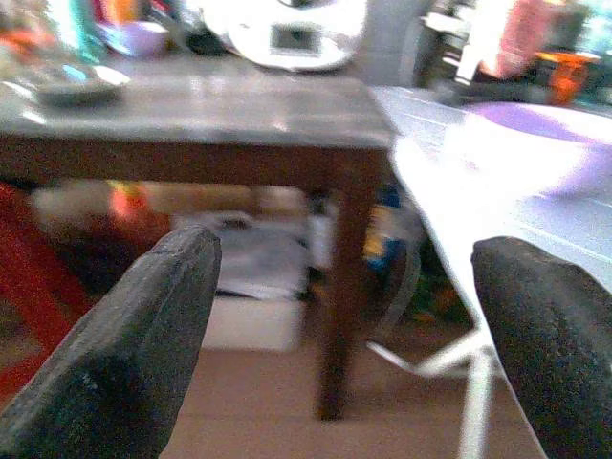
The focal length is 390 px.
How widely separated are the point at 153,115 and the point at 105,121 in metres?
0.060

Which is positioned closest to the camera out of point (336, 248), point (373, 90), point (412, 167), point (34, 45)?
point (412, 167)

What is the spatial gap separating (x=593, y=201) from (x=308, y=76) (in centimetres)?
59.7

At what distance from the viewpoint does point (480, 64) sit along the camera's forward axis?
0.717 metres

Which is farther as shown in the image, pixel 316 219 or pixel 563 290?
pixel 316 219

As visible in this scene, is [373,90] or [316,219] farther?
[316,219]

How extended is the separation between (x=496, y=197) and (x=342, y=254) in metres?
0.308

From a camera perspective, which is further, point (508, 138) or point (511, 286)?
point (508, 138)

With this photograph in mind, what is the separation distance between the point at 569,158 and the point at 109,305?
0.333 m

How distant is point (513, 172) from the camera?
0.330m

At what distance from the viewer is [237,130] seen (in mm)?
489

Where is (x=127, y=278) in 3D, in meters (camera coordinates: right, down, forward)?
(-0.033, 0.010, 0.072)

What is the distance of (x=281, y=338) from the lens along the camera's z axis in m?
1.051

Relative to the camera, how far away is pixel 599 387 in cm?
6.0

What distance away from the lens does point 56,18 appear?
2.400ft

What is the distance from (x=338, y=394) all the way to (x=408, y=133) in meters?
0.600

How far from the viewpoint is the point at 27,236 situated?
2.681 ft

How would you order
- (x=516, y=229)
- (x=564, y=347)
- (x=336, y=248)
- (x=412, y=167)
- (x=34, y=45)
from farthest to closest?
(x=34, y=45) → (x=336, y=248) → (x=412, y=167) → (x=516, y=229) → (x=564, y=347)

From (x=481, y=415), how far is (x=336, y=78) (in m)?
0.688

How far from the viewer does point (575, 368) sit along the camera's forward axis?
0.065 metres

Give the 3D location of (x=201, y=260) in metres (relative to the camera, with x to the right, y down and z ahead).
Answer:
(-0.023, 0.008, 0.086)

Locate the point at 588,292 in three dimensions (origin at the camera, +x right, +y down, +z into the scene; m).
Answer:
(0.051, 0.012, 0.069)

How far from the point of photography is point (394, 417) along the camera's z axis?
0.914m
